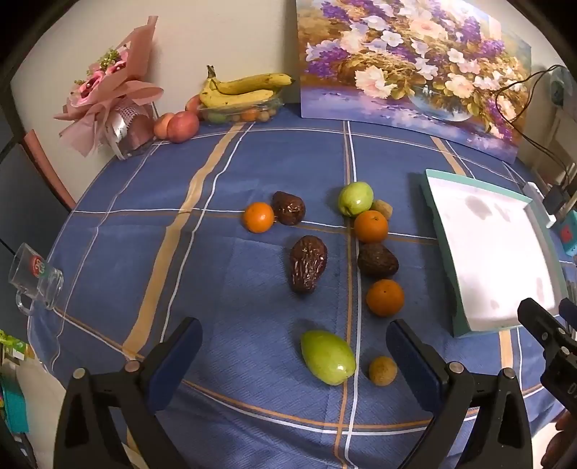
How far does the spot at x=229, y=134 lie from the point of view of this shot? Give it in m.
~0.390m
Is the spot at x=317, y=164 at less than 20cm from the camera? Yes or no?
No
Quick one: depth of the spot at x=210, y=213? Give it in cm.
~27.6cm
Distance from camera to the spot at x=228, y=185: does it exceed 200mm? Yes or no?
Yes
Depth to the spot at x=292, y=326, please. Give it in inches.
~7.8in
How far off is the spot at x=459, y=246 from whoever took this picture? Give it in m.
~0.225m
